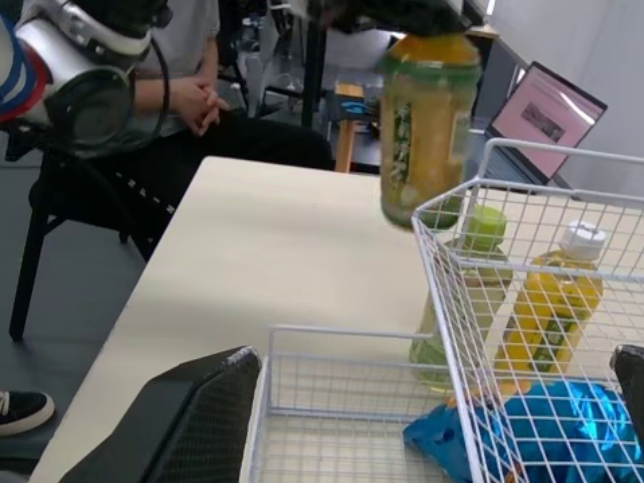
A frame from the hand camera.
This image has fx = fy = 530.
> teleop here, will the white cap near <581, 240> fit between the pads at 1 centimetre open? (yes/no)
No
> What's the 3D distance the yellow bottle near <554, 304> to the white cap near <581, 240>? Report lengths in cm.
5.0 centimetres
